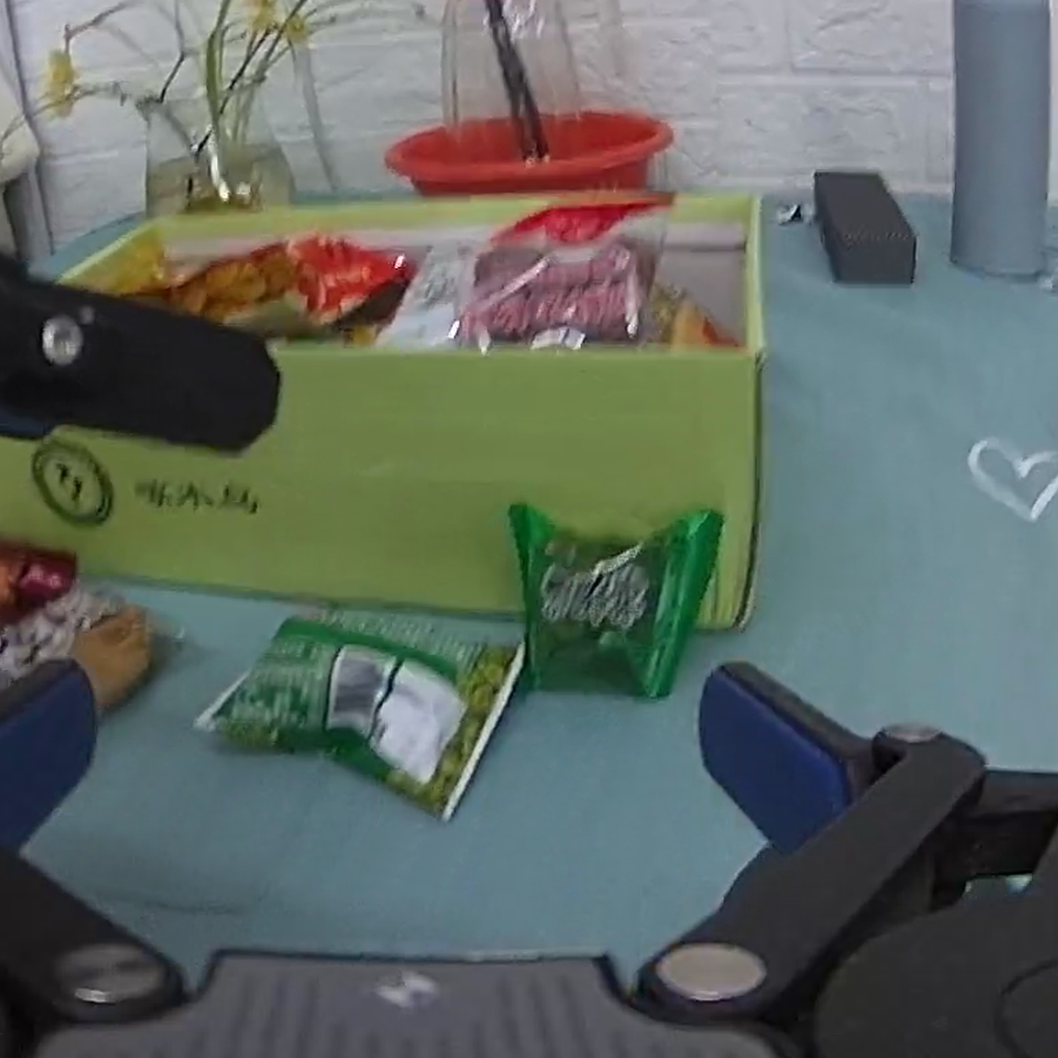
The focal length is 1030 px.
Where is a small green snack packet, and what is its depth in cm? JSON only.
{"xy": [615, 612], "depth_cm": 26.2}
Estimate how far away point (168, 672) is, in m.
0.316
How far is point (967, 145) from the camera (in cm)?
51.1
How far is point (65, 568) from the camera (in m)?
0.341
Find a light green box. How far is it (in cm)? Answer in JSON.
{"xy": [379, 487], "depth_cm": 30.8}
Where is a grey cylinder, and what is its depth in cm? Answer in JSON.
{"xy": [1005, 47], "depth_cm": 46.7}
